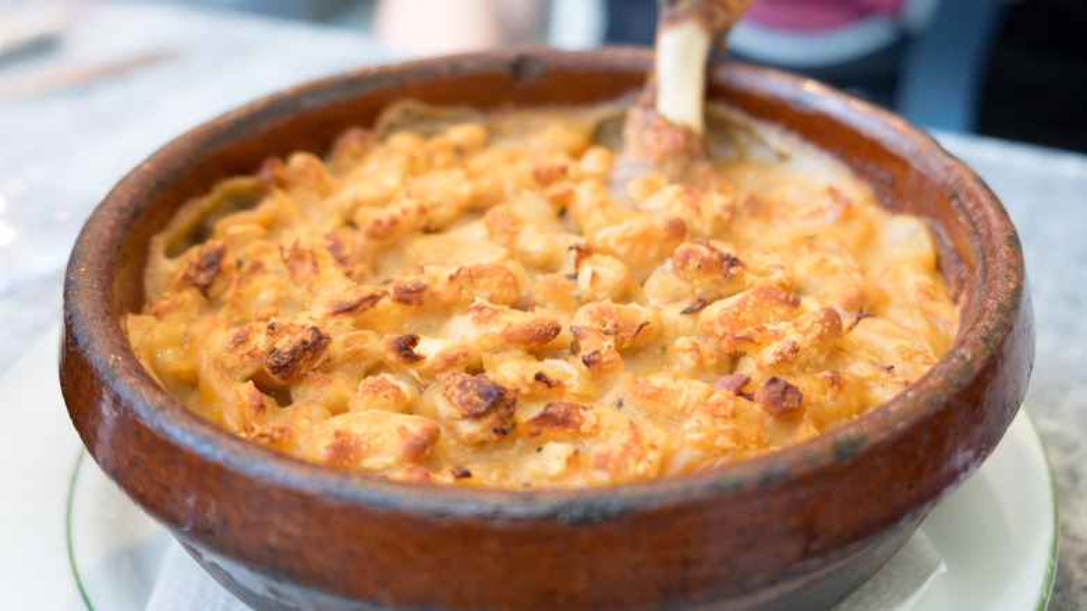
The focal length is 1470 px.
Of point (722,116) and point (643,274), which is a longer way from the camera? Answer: point (722,116)
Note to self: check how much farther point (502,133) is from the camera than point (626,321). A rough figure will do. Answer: ~112mm
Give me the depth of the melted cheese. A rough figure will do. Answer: ~327mm
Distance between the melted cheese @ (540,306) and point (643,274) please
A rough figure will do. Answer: ~28mm
